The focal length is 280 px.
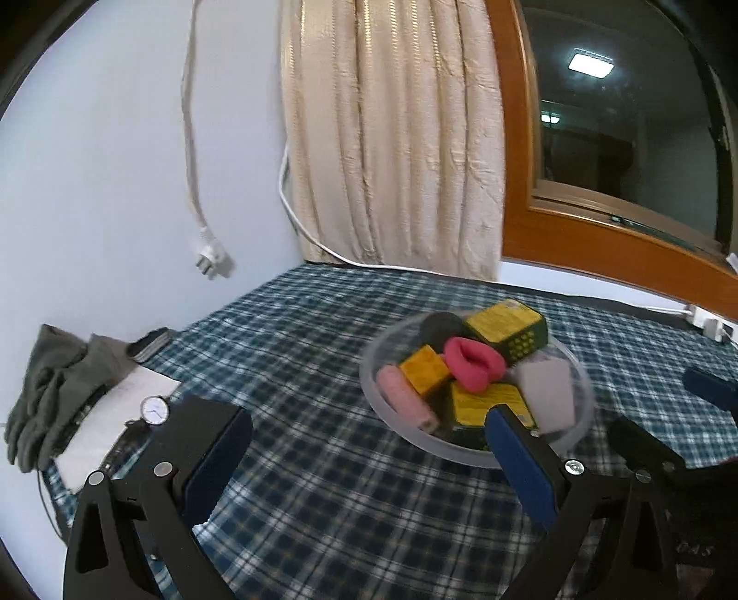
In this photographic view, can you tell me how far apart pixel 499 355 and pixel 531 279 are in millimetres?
385

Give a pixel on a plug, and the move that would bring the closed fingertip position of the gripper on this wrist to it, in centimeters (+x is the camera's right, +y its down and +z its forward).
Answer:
(210, 259), offset (-25.9, -14.0, 26.8)

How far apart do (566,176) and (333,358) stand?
0.652 m

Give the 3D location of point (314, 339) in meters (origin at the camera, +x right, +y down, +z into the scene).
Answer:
(-0.071, 0.018, 0.355)

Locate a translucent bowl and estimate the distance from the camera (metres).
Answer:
(376,393), 0.222 metres

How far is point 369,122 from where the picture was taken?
1.384ft

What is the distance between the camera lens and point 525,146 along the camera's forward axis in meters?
0.389

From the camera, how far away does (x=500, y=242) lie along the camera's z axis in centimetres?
49.0

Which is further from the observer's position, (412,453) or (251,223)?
(251,223)

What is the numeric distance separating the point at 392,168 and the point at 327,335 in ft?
1.079

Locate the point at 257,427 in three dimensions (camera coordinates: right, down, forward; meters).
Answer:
(-0.100, 0.090, 0.224)

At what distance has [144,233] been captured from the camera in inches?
11.74

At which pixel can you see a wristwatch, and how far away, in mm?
[155,410], 216 mm

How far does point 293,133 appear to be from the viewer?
460mm

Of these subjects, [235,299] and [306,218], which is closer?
[235,299]

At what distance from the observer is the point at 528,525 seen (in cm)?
13.5

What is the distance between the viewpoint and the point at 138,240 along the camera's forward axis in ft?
0.960

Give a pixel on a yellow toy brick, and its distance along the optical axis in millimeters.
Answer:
[425,369], 228 millimeters

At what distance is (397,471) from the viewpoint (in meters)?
0.191

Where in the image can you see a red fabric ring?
(473, 363)

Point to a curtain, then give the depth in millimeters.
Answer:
(392, 139), 428 millimeters

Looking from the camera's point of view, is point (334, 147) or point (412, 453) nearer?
point (412, 453)

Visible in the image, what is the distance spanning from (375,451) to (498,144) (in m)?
0.496
